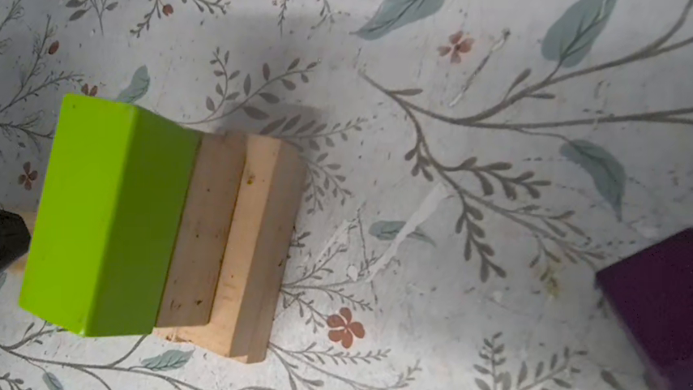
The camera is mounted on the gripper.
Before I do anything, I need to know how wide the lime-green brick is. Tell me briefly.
Maybe 3.9 cm.

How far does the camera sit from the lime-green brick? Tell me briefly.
14.5 cm.

